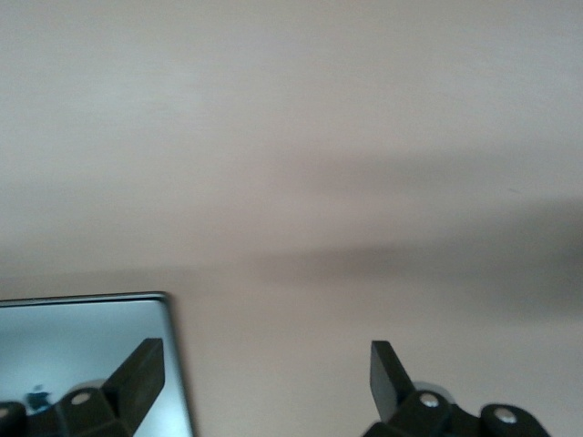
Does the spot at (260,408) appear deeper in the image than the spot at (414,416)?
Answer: yes
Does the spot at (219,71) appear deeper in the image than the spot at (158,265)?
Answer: no
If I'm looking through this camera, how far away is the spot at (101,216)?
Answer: 12.7 in
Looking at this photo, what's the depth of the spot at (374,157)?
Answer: 12.0 in
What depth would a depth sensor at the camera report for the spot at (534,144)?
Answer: 11.8 in
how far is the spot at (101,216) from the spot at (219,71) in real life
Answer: 6.6 in
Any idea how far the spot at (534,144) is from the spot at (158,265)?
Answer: 13.9 in
